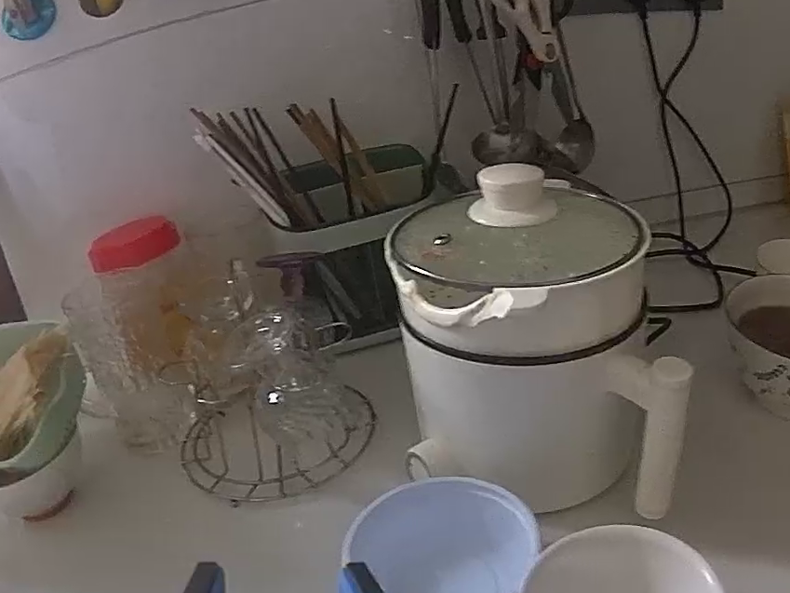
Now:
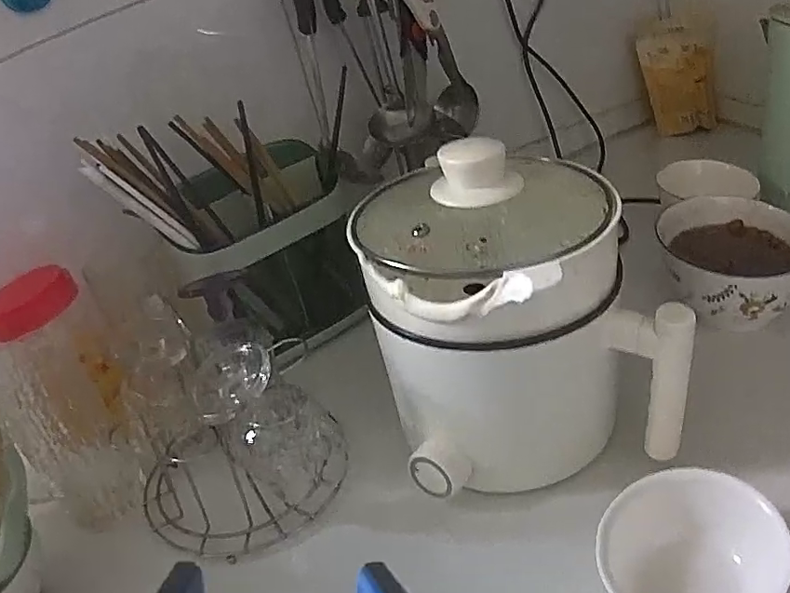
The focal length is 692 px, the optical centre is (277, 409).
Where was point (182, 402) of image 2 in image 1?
[235, 358]
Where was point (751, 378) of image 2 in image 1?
[782, 467]
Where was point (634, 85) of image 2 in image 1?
[777, 159]
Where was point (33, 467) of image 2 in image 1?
[95, 385]
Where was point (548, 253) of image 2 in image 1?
[548, 280]
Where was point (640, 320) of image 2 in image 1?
[640, 368]
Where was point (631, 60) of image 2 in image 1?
[778, 133]
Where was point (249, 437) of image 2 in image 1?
[272, 397]
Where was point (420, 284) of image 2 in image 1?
[434, 289]
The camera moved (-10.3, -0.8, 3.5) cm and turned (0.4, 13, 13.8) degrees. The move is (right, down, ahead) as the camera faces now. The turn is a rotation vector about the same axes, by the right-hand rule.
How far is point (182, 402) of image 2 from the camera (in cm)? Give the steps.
In image 1: (235, 358)
Lens distortion: small
Corrected for the turn = (235, 358) rotated by (-0.4, -13, -13.8) degrees = (63, 392)
Disparity in x = 63 − 182 = -119 px
Pixels from centre = 63 − 277 = -214 px
Depth = (focal length × move right − pixels from centre × move ahead) / disparity = (692 × (-10.3) − (-214) × 3.5) / (-119) = (-7127.6 − (-749)) / (-119) = -6378.6 / (-119) = 53.6 cm
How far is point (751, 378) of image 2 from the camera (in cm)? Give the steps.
In image 1: (782, 467)
Lens distortion: too large to triangulate
Estimated depth ≈ 46.3 cm
